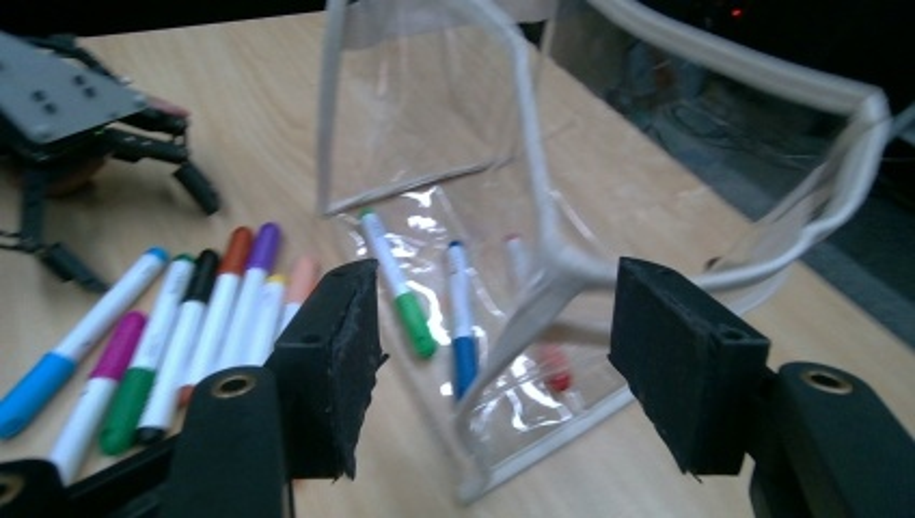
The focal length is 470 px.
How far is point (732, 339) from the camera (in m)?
0.069
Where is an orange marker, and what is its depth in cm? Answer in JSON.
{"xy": [234, 262], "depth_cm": 32.6}
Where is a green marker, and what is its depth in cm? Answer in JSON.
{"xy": [126, 411], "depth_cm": 25.5}
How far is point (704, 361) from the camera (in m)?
0.070
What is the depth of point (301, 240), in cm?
36.6
